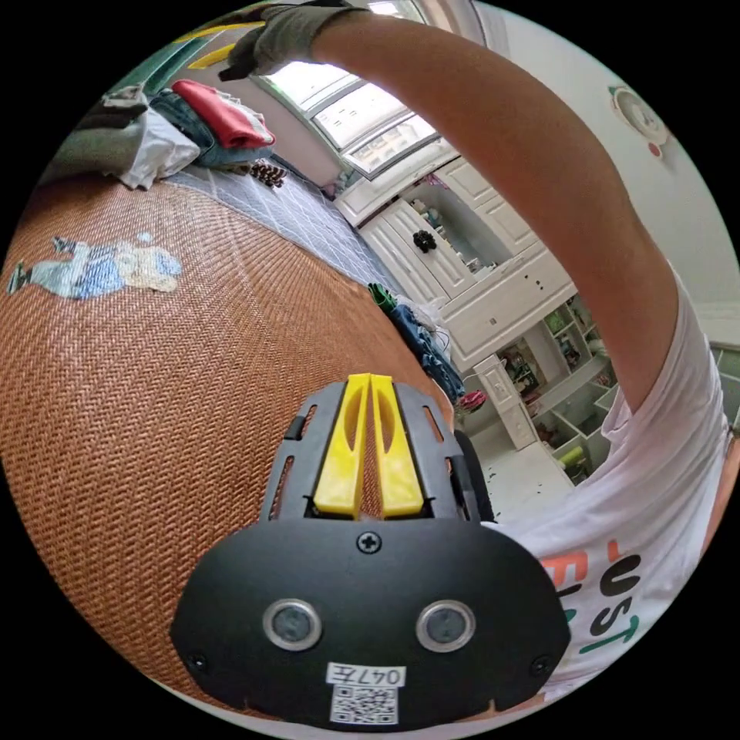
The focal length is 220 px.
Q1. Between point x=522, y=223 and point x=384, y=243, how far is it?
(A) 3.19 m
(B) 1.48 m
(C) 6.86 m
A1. (B)

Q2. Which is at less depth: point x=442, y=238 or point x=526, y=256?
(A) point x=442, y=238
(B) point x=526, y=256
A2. (B)

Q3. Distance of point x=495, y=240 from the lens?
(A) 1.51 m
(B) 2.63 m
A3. (A)

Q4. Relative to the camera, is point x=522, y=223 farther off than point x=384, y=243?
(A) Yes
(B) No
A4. (B)

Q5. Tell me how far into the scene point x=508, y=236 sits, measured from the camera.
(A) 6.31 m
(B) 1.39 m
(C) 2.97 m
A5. (B)

